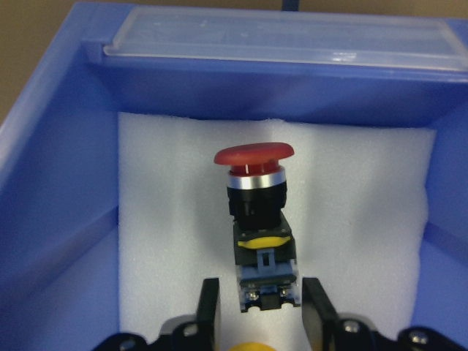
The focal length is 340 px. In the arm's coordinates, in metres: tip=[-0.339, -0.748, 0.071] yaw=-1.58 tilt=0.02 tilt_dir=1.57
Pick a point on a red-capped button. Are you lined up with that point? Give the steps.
Red-capped button: at (256, 205)
Where the gripper would land: (260, 297)
Offset right in the picture ≈ -0.002 m
Offset up in the picture ≈ 0.044 m
Picture right, in the arm's axes = (cos(yaw), sin(yaw)) = (cos(-1.58), sin(-1.58)) = (-0.009, -1.000)
Picture up, in the arm's axes = (-sin(yaw), cos(yaw)) = (1.000, -0.009)
Move = offset right × picture right + offset up × picture up = -0.002 × (-0.009, -1.000) + 0.044 × (1.000, -0.009) = (0.044, 0.002) m
Target = tip + move = (-0.339, -0.748) + (0.044, 0.002) = (-0.295, -0.746) m
Length of the move = √(0.044² + 0.002²) = 0.044 m
Lined up (within 0.02 m)? 0.044 ≥ 0.02, so no
